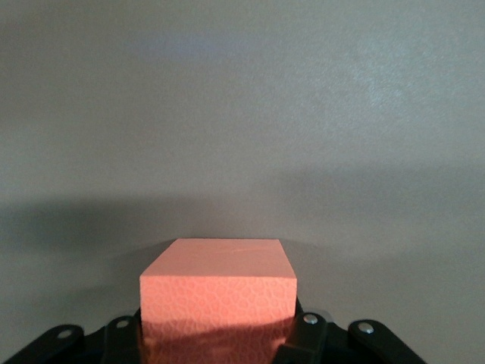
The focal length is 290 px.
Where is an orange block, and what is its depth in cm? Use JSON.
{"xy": [220, 296], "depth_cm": 10.8}
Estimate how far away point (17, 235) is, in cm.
17.1
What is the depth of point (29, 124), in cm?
16.5
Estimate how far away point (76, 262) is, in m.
0.17
